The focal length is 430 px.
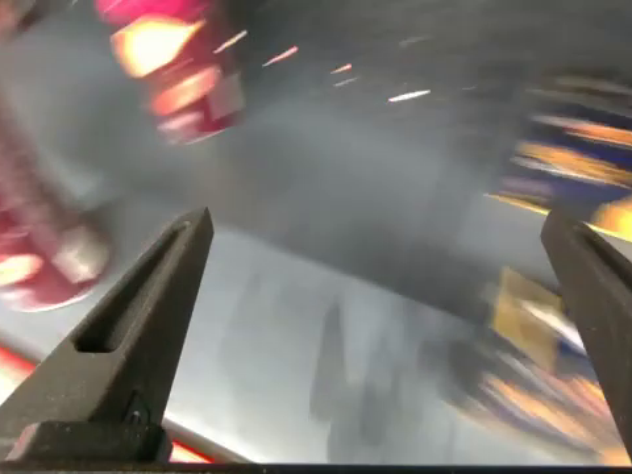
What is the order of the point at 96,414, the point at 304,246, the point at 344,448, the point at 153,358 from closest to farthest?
the point at 96,414 → the point at 153,358 → the point at 344,448 → the point at 304,246

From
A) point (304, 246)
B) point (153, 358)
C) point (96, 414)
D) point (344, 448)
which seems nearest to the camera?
point (96, 414)

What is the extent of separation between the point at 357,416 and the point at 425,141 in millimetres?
262

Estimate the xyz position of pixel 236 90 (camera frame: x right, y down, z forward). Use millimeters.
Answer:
(-80, -150, 448)

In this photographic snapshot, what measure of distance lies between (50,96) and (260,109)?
0.214m

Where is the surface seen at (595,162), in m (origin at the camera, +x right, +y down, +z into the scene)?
(0.233, -0.062, 0.337)

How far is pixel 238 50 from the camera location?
425mm

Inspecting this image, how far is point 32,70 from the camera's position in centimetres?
48.7

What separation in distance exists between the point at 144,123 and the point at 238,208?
14.8cm

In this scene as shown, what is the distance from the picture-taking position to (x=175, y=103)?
37.5 centimetres

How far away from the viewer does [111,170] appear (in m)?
0.396

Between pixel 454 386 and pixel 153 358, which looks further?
pixel 454 386

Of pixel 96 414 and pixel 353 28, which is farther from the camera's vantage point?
pixel 353 28

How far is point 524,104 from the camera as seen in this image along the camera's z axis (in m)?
0.342

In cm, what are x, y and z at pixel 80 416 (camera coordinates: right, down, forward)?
(-3.4, 2.6, 6.5)

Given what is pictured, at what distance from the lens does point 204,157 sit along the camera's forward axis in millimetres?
406

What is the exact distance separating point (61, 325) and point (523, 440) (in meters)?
0.315

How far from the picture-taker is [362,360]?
29.1 centimetres

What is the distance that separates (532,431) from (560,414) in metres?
0.025

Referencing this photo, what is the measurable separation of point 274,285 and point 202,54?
0.193 m

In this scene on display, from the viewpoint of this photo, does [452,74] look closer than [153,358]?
No

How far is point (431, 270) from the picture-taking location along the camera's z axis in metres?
0.334

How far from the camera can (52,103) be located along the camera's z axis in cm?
45.4
